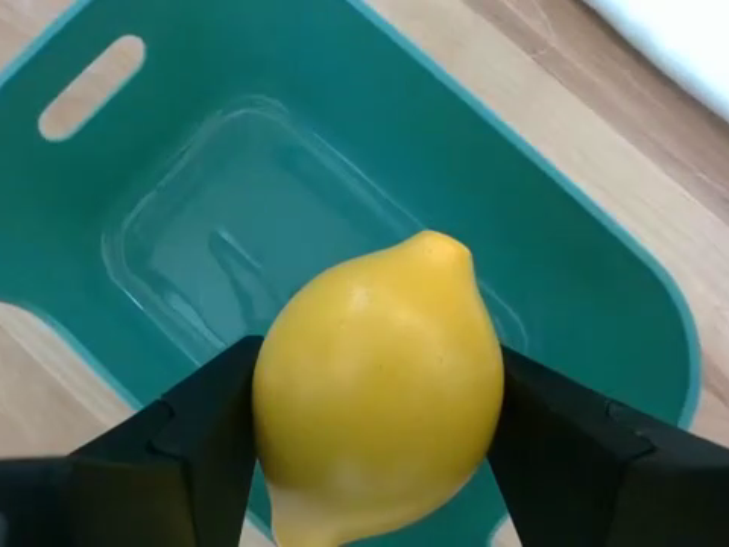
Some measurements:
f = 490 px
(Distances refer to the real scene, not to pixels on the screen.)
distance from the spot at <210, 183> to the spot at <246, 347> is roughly 0.075 m
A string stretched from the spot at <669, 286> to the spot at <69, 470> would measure 0.107 m.
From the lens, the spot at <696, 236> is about 0.169 m away.
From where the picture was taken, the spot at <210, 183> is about 0.155 m away.
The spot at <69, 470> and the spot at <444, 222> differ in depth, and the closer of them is the spot at <69, 470>.
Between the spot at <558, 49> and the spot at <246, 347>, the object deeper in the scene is the spot at <558, 49>.
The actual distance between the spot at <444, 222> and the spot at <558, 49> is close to 0.077 m.
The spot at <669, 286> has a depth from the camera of 0.102 m.
